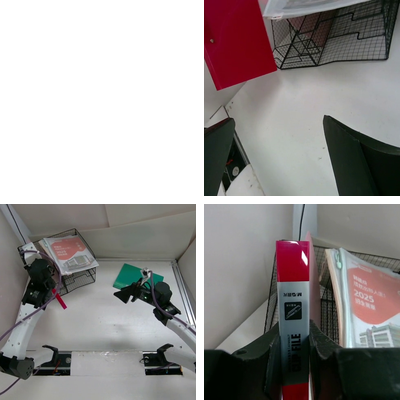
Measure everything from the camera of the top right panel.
- From the wrist camera view, is the red file @ <230, 41> on the gripper's left side?
- Yes
- Along the approach axis only, how far from the fingertips to the red file @ <230, 41> (cm)?
- About 26 centimetres
